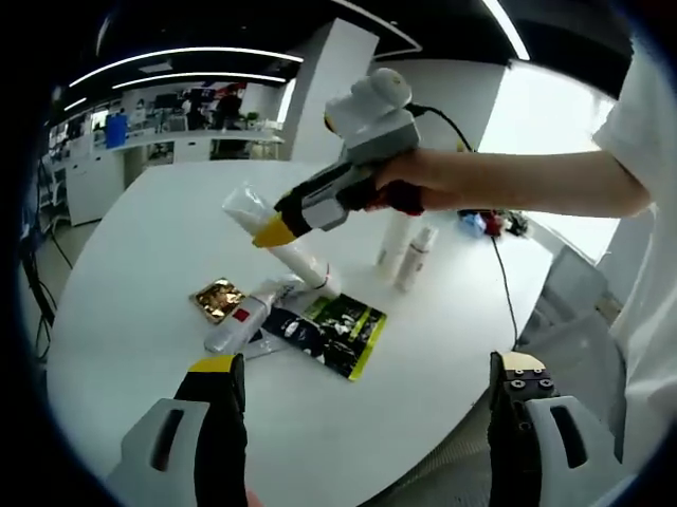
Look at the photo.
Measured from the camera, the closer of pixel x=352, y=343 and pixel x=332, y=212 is pixel x=332, y=212.
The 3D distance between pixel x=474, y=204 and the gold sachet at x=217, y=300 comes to 302 millimeters.
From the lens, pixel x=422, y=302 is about 359 millimeters away.
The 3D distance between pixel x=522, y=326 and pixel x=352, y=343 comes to 372 millimeters.
